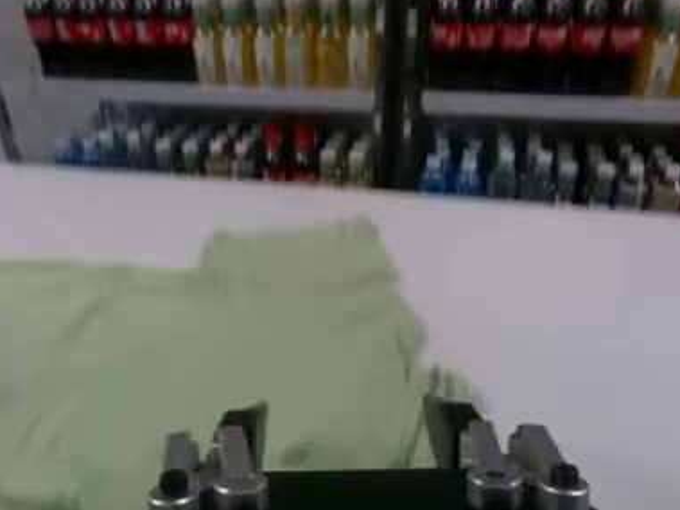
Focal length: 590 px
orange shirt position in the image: Not visible.
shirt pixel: [79, 385]
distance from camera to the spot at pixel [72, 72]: 1.49 meters.
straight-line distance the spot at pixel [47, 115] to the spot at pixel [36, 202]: 1.17 meters.
